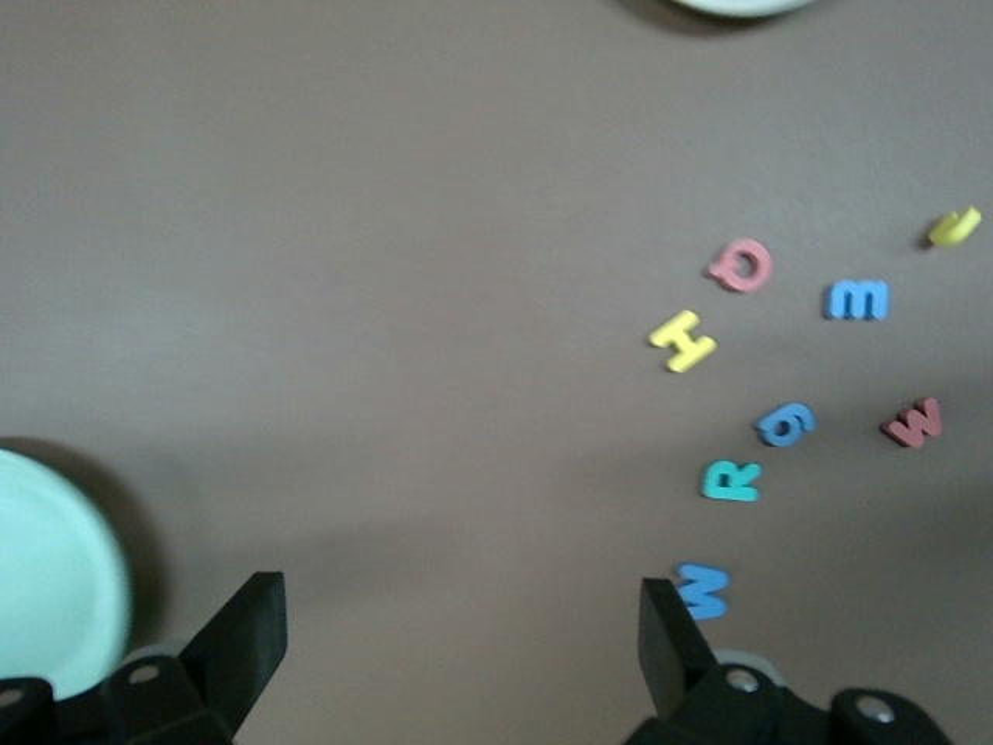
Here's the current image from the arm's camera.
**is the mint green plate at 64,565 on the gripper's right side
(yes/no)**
No.

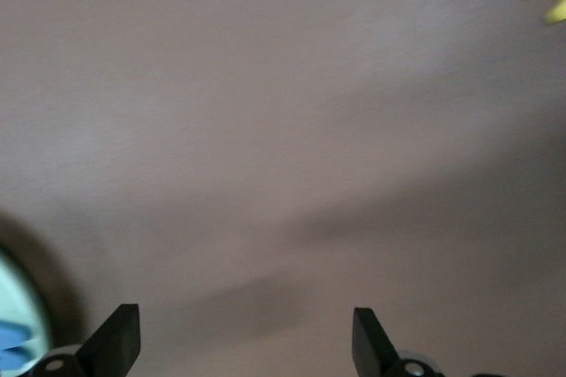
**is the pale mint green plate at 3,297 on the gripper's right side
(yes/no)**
No.

